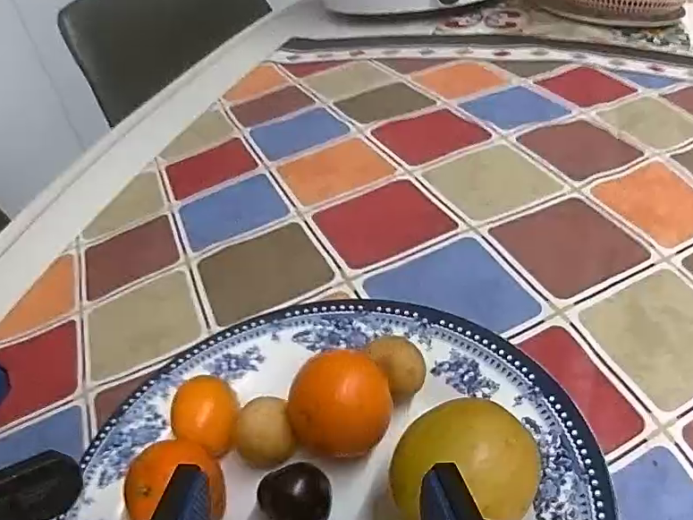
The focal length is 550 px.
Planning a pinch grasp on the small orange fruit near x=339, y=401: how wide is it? 38 millimetres.
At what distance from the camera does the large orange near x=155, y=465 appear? 189 millimetres.
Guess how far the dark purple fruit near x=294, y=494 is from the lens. 182 millimetres.
